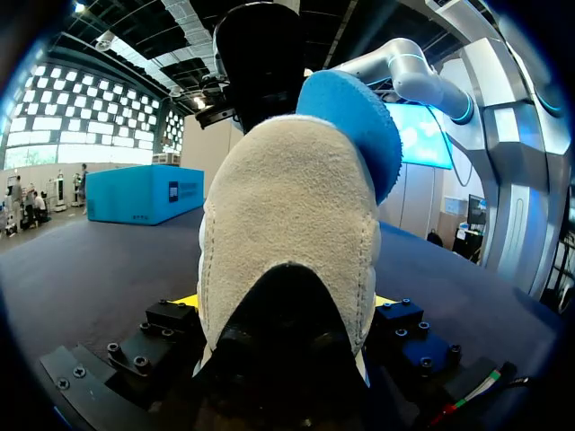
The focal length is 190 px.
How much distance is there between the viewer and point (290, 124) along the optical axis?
71mm

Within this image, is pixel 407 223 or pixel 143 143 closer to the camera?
pixel 407 223

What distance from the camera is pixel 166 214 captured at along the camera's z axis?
0.417 meters

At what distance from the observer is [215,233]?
71 millimetres

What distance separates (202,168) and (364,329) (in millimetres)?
2769

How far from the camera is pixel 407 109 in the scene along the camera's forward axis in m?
1.424

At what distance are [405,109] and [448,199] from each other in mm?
1672

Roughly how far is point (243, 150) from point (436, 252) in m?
0.390

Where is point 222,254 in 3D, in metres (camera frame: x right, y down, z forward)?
(-0.024, 0.013, 0.070)

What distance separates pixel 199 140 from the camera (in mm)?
2337

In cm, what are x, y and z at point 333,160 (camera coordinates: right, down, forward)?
(1.9, -2.3, 7.0)

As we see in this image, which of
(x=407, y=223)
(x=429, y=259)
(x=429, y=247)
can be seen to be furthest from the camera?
(x=407, y=223)

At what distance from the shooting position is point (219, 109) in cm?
13.1

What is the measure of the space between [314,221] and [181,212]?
55.0 centimetres

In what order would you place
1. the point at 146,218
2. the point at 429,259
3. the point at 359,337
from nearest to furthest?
the point at 359,337 < the point at 429,259 < the point at 146,218

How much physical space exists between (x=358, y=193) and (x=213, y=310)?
75 mm

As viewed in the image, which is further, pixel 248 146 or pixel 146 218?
pixel 146 218

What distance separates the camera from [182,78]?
346.6 cm

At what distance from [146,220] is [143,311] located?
1.079 ft

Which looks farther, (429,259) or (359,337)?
(429,259)

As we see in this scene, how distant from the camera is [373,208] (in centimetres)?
7.3

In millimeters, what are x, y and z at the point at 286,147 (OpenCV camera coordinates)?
(0, -28, 70)

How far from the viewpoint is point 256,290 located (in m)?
0.063
